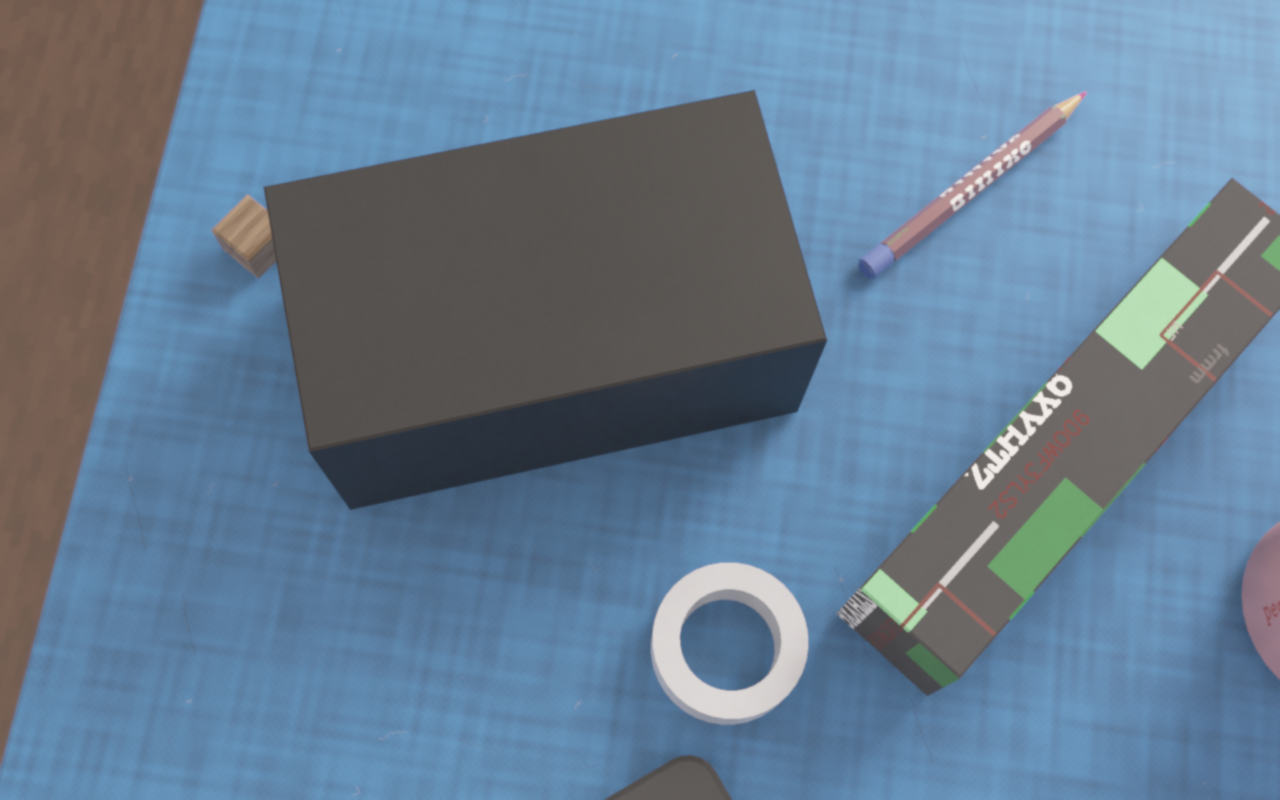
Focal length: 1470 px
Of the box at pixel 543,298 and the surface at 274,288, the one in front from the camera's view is the box at pixel 543,298.
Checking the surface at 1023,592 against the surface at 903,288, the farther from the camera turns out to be the surface at 903,288.
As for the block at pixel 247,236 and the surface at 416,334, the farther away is the block at pixel 247,236.
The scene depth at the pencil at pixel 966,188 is 0.522 m.
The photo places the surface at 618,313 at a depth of 0.435 m.
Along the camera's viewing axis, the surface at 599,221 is 0.444 m out.
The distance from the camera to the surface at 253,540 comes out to 0.485 m.
